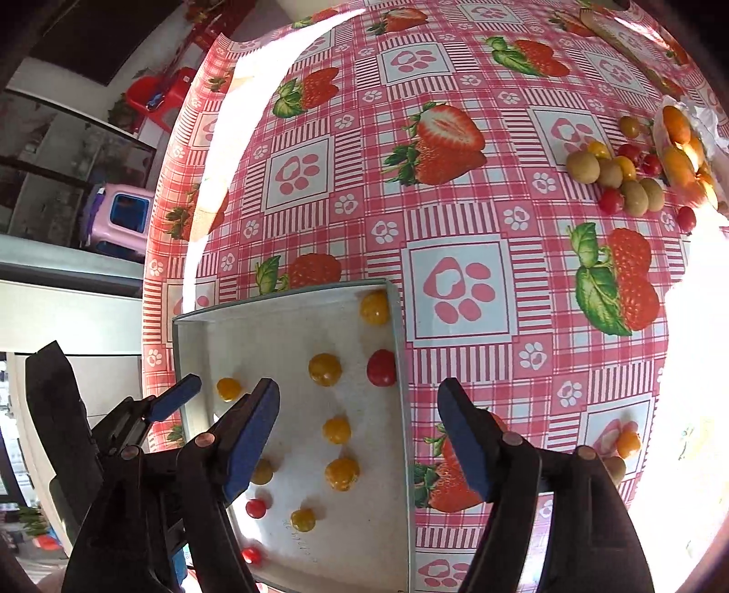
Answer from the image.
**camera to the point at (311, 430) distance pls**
about 0.202m

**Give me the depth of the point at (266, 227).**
about 0.237m

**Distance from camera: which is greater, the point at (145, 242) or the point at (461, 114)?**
the point at (145, 242)

